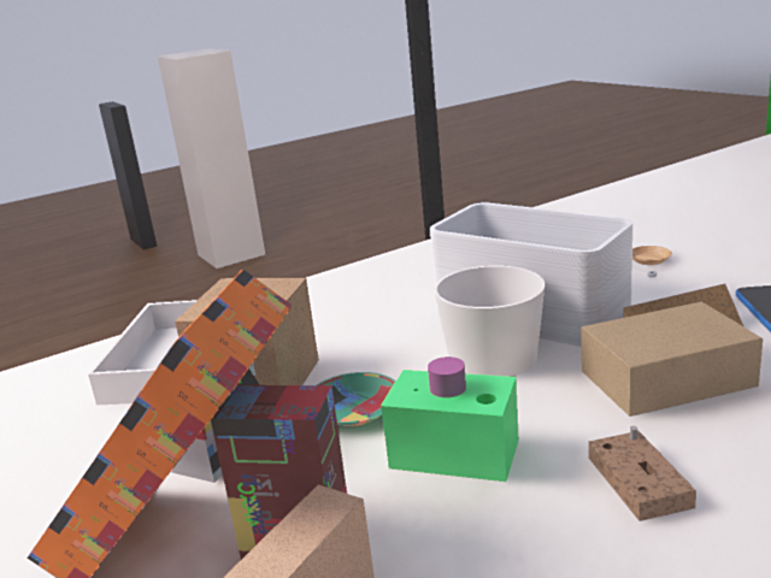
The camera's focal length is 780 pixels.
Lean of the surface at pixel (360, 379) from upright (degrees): 50
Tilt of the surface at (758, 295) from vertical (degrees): 90
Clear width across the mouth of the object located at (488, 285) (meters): 0.10
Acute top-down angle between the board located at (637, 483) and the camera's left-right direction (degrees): 78
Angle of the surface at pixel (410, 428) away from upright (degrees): 0
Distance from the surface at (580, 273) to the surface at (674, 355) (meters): 0.14
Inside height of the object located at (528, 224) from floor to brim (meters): 0.10
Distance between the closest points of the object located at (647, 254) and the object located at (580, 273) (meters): 0.12
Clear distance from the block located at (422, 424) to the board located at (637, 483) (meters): 0.06
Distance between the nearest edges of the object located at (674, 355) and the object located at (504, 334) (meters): 0.04
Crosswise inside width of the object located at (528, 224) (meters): 0.10
